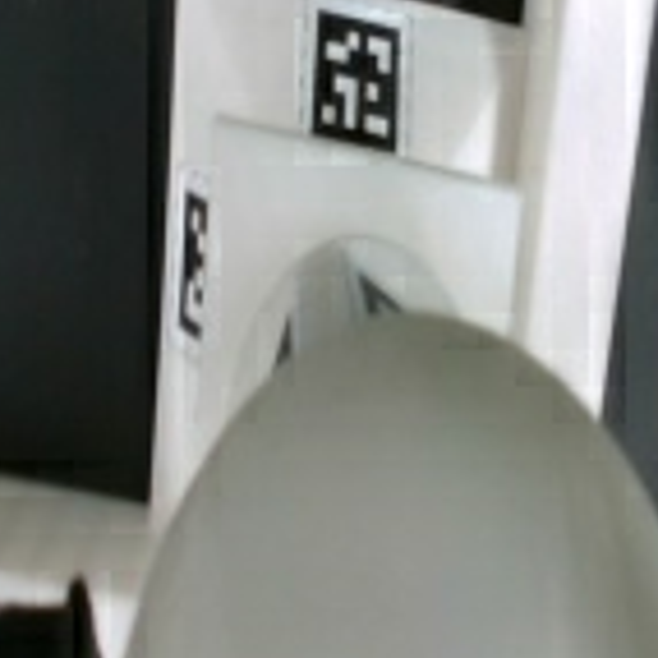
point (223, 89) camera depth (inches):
6.8
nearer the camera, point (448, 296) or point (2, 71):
point (448, 296)
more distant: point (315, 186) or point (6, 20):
point (6, 20)
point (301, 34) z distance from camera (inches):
6.7
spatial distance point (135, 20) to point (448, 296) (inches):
3.8
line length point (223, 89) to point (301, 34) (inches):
0.8
